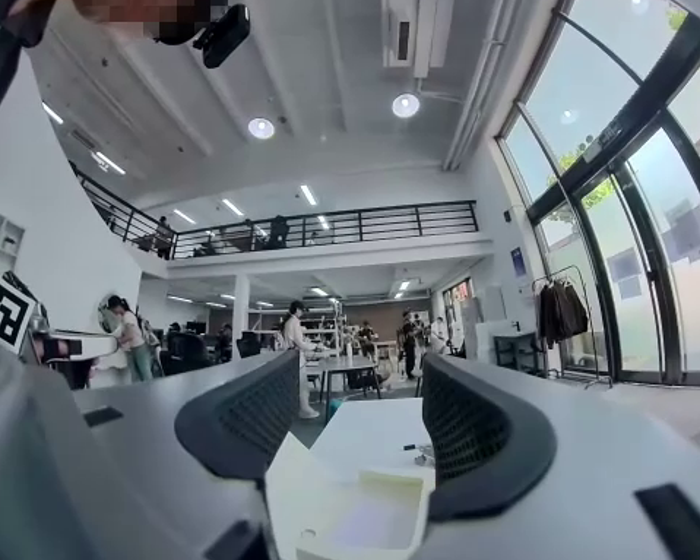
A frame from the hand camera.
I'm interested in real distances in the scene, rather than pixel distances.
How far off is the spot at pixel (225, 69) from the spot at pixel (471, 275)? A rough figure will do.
25 ft

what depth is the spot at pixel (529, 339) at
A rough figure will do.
10 ft

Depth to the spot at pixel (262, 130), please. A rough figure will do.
12 ft

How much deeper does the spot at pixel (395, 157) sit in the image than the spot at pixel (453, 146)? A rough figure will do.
3 ft

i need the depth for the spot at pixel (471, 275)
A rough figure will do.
17 ft

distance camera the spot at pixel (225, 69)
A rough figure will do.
11 ft

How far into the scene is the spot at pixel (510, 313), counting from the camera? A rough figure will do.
12 ft

